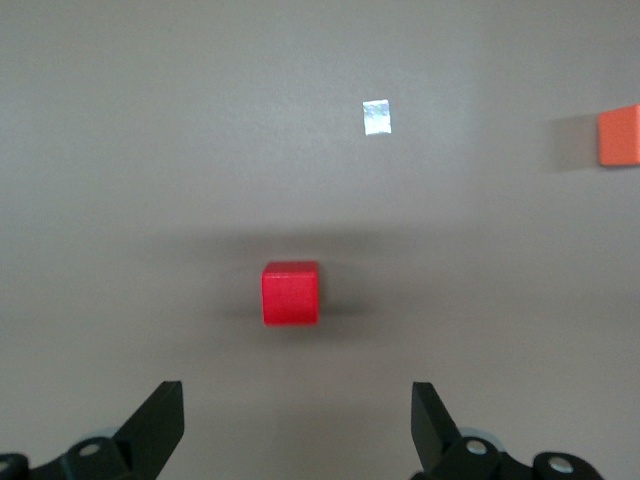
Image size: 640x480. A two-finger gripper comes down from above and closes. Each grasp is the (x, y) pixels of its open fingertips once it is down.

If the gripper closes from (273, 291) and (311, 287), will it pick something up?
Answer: No

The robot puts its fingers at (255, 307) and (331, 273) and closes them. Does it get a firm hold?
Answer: Yes

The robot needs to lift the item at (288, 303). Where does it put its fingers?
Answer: [[256, 289], [328, 288]]

